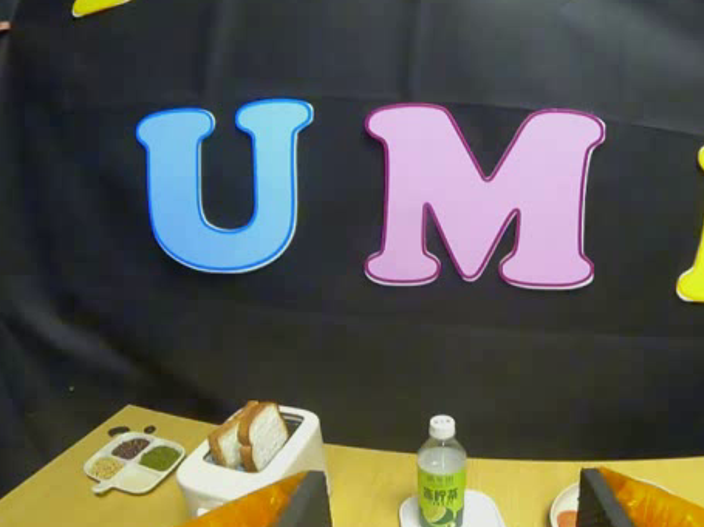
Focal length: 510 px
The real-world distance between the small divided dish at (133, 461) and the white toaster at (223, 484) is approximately 382 millimetres.
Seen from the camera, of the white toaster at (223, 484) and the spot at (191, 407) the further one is the spot at (191, 407).
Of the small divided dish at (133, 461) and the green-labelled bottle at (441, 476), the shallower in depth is the green-labelled bottle.
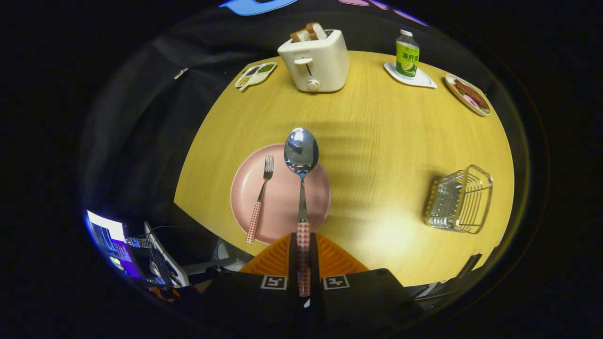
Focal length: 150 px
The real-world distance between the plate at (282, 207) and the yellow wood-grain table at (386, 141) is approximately 246 millimetres.
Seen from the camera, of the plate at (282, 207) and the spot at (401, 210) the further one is the plate at (282, 207).
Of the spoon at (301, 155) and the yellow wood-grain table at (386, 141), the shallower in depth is the spoon.
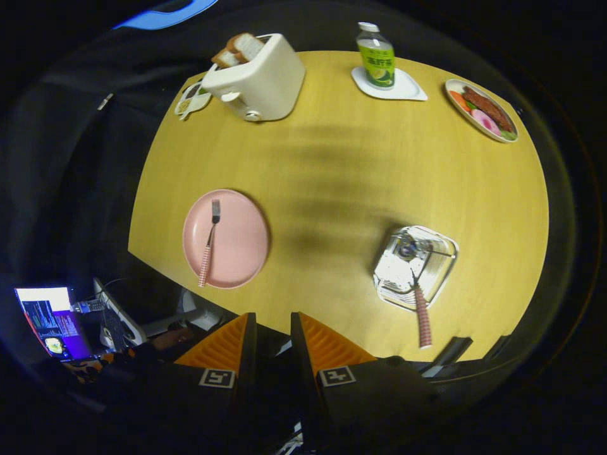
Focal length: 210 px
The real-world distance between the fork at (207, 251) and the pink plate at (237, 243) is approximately 74 millimetres.
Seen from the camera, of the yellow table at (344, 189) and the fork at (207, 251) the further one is the fork.
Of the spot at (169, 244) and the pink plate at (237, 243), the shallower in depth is the pink plate at (237, 243).
